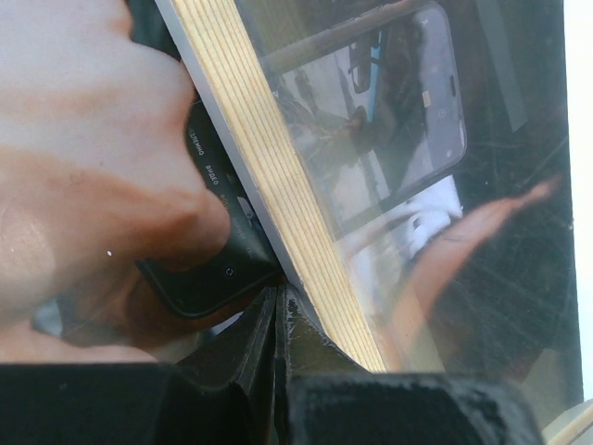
> How distant is the spot at pixel 396,108 from the spot at pixel 579,417 (cm)?
25.1
> How distant is the spot at pixel 130,213 from the spot at pixel 169,59 (cm)?
4.9
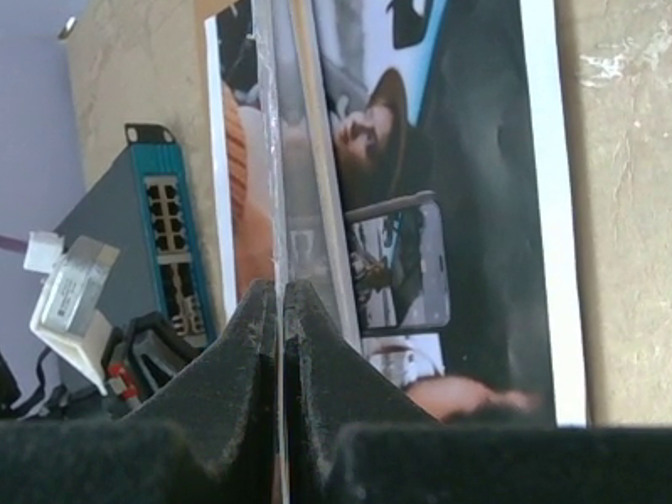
> How distant is the spot at pixel 656,59 from the spot at pixel 149,243 (cm)?
39.5
> How distant is the spot at pixel 561,292 from the spot at pixel 474,157 (cm)?
7.4
